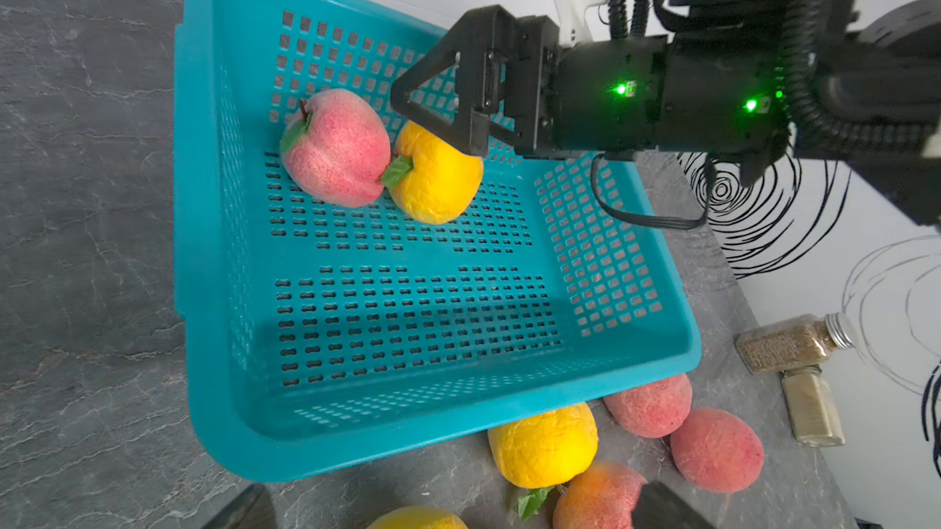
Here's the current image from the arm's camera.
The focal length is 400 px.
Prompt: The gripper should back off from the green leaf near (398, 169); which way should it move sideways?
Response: right

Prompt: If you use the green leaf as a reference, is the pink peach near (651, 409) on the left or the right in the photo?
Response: right

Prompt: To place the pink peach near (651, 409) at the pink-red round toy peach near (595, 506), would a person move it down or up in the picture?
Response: down

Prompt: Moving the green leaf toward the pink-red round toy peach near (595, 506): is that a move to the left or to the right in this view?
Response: right

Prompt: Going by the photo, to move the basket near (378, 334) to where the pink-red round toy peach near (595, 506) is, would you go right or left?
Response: right

